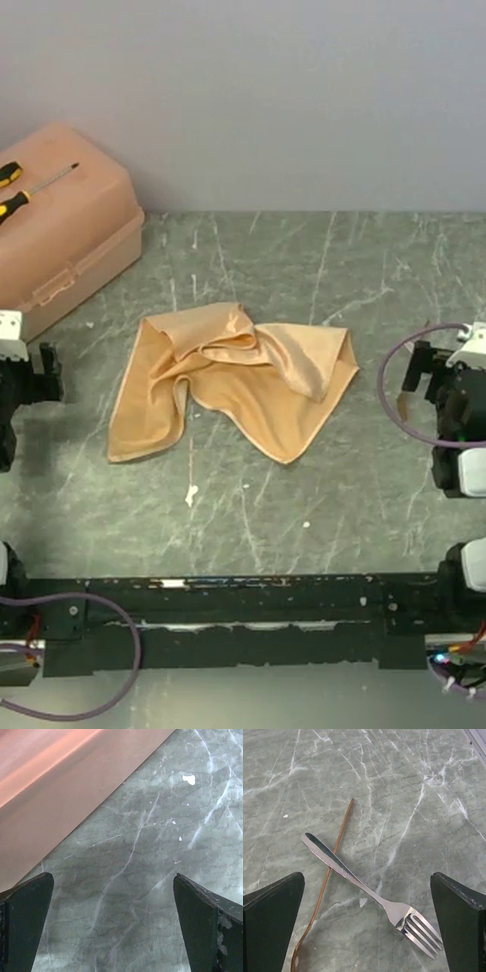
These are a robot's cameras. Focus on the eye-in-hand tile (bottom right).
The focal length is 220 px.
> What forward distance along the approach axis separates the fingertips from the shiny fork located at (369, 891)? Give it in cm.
The shiny fork located at (369, 891) is 2.0 cm ahead.
